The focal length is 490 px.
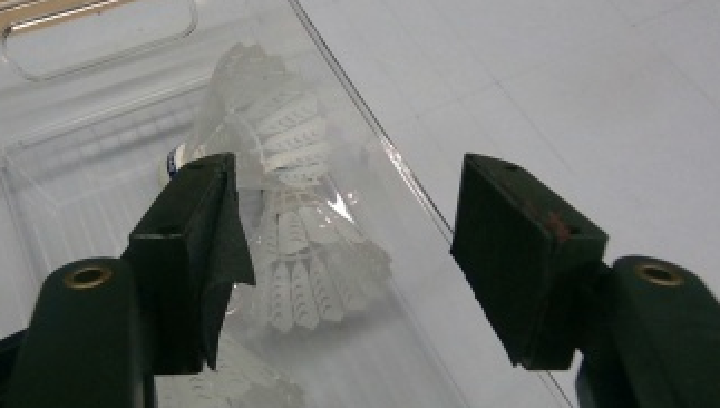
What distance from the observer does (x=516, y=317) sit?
9.1 centimetres

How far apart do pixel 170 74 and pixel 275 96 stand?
9.2cm

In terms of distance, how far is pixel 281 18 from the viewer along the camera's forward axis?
1.012 ft

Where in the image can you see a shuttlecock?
(319, 250)

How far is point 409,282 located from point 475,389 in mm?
57

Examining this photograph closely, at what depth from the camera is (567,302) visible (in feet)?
0.28

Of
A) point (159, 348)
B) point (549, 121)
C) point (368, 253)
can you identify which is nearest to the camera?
point (159, 348)

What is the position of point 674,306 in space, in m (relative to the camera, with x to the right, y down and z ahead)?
(0.044, 0.015, 0.071)

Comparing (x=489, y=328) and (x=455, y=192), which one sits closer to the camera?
(x=489, y=328)

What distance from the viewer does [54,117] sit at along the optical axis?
0.829 feet

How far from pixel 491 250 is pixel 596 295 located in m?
0.02

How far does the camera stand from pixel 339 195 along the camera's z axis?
0.842 ft

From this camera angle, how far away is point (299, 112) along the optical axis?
225 mm

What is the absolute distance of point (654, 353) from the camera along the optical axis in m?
0.06

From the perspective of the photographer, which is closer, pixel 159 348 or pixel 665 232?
pixel 159 348

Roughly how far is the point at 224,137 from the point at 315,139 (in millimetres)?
52

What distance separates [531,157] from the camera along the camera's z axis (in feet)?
0.94

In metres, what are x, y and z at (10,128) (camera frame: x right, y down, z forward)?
(-0.187, -0.041, 0.245)
